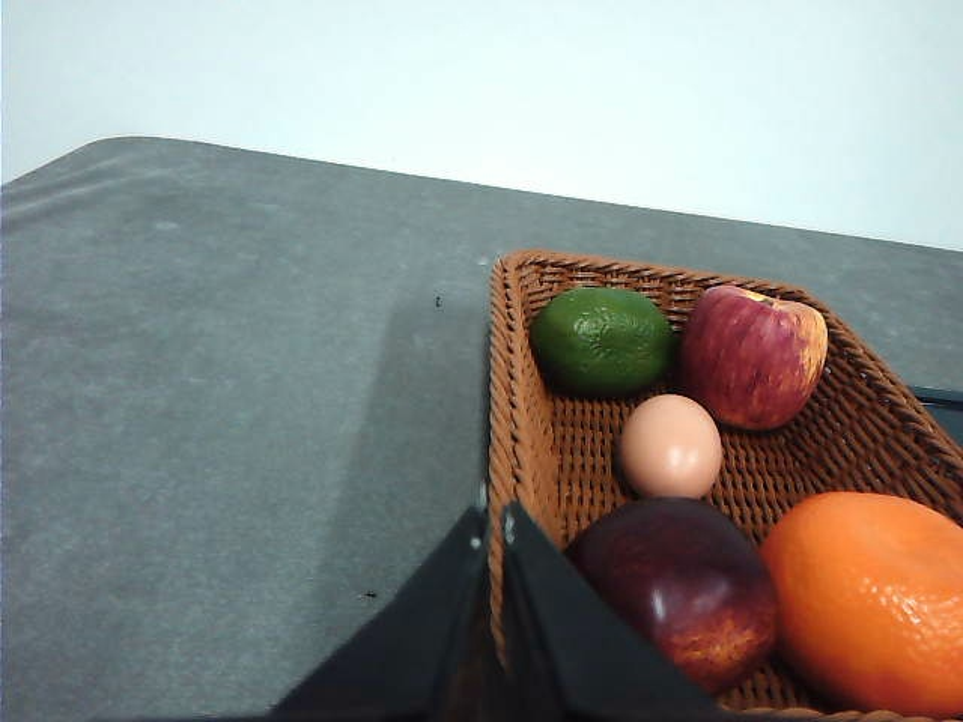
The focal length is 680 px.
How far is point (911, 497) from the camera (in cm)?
29.0
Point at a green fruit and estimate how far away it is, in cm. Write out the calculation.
Pixel: (604, 342)
Opposite edges: (602, 288), (602, 396)
Span in pixels = 396 - 288 = 108 px
Physical span ≈ 5.8 cm
Depth = focal length × physical span / span in pixels = 680 × 5.8 / 108 = 36.5 cm
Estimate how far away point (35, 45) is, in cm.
65.3
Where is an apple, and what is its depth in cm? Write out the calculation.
Pixel: (754, 346)
Opposite edges: (734, 426), (766, 296)
Span in pixels = √((766 - 734)² + (426 - 296)²) = 134 px
Physical span ≈ 6.8 cm
Depth = focal length × physical span / span in pixels = 680 × 6.8 / 134 = 34.5 cm
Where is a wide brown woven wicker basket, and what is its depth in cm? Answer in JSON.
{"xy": [864, 435], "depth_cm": 32.6}
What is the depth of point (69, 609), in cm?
23.4
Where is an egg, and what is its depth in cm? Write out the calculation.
Pixel: (670, 444)
Opposite edges: (620, 445), (721, 445)
Span in pixels = 721 - 620 = 101 px
Physical span ≈ 4.3 cm
Depth = focal length × physical span / span in pixels = 680 × 4.3 / 101 = 29.0 cm
